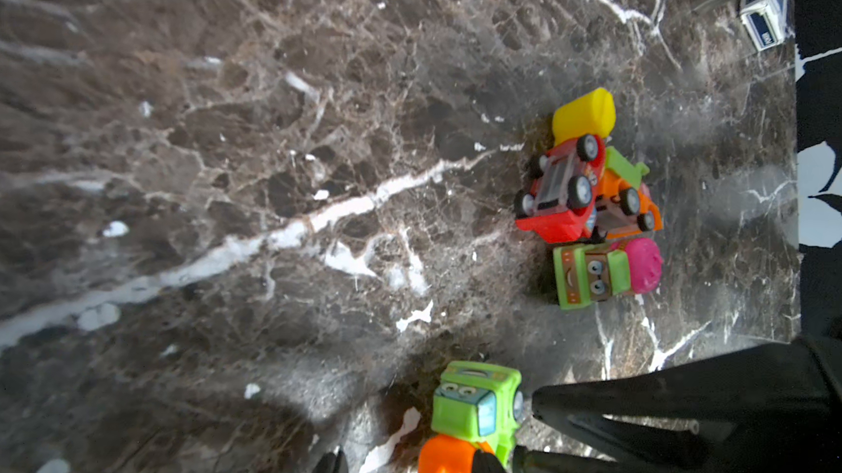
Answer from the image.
Q1. Give me the in-plane correction for aiming the gripper at the truck @ (476,407). [m] Tell me briefly.
A1. 0.022 m right and 0.005 m up to line up with the truck @ (476,407).

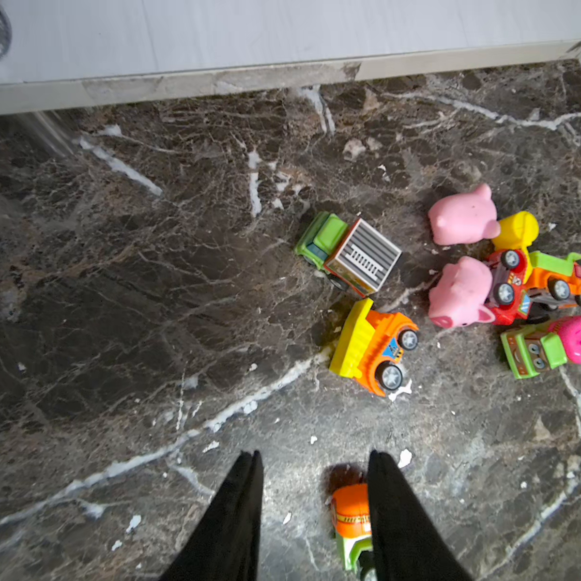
Q2. Give me the in-plane correction for aiming the gripper at the orange-and-green vehicle @ (348,517). [m] Tell me briefly.
A2. 0.017 m right and 0.092 m down to line up with the orange-and-green vehicle @ (348,517).

